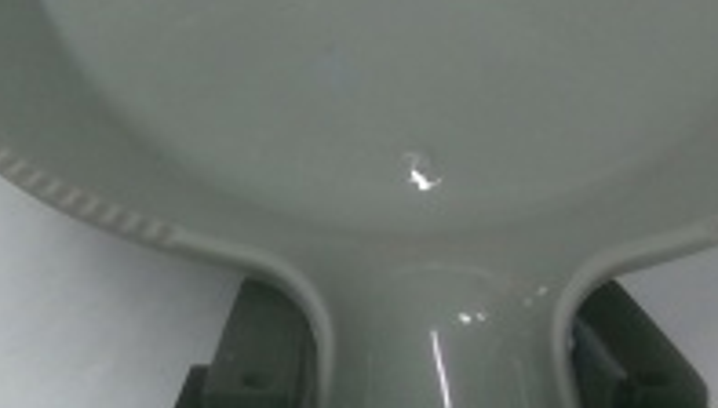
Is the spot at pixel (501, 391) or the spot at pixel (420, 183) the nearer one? Going with the spot at pixel (501, 391).
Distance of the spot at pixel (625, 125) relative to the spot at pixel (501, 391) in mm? Best guess: 62 mm.
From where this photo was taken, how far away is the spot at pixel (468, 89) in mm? It's roughly 133 mm from the lens.
